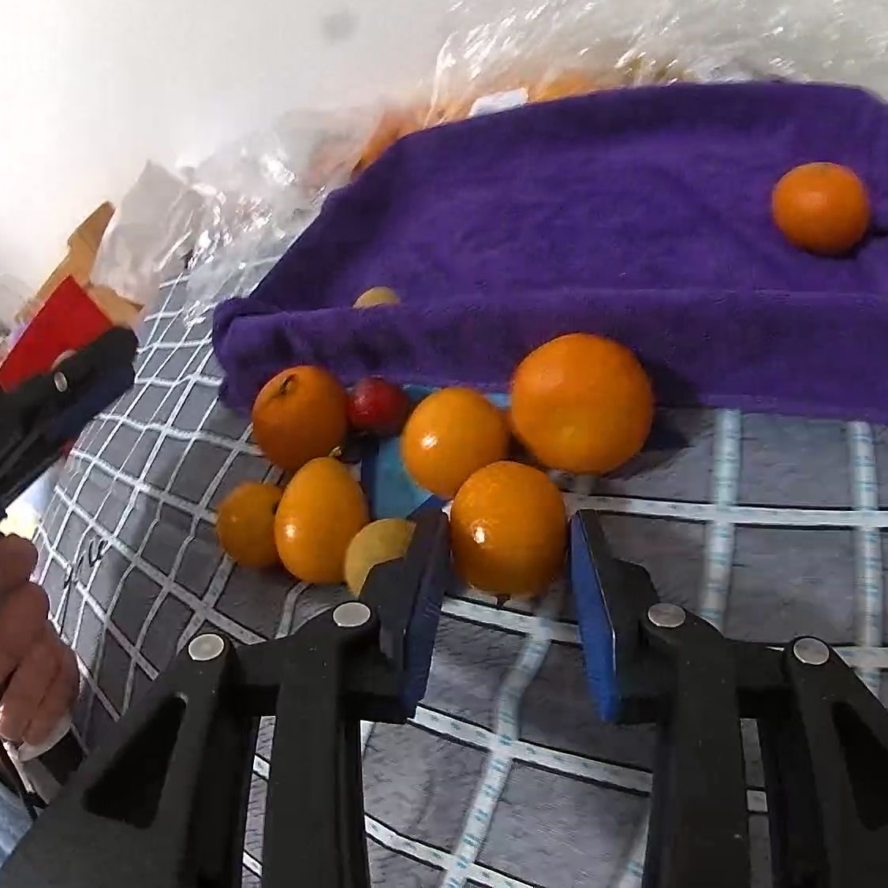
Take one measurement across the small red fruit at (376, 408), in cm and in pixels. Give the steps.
Physical span: about 2.0 cm
Edges: (369, 432), (386, 382)
Apparent span = sqrt((386 - 369)^2 + (432 - 382)^2) = 53 px
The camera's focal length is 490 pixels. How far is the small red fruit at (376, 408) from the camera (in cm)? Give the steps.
Distance = focal length * physical span / apparent span = 490 * 2.0 / 53 = 18.5 cm
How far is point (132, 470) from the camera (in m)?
0.24
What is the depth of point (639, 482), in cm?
13.7
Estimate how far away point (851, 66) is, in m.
0.23
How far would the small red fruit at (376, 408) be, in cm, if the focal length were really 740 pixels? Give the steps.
Distance = focal length * physical span / apparent span = 740 * 2.0 / 53 = 27.9 cm
